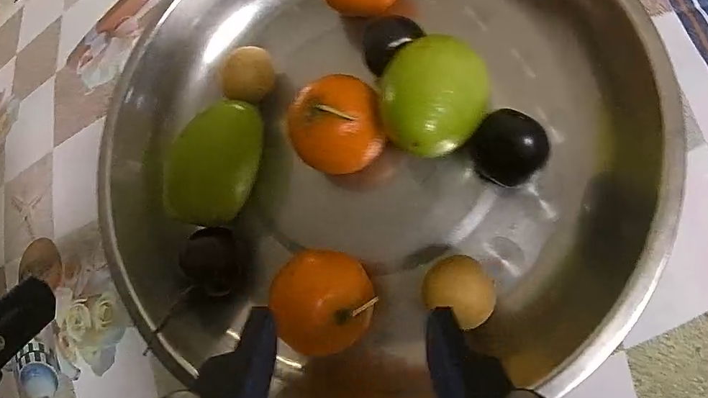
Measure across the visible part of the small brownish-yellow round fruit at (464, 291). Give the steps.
Physical size ≈ 2.6 cm
Endpoints: (428, 270), (493, 309)
Size in pixels = √((493 - 428)² + (309 - 270)²) = 76 px
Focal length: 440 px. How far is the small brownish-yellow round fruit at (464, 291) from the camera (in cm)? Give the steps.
Depth = focal length × physical size / size in pixels = 440 × 2.6 / 76 = 15.1 cm
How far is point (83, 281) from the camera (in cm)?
21.2
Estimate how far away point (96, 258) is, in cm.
21.2
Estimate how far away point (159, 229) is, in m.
0.185
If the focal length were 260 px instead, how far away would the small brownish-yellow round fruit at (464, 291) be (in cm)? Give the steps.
Depth = focal length × physical size / size in pixels = 260 × 2.6 / 76 = 8.9 cm
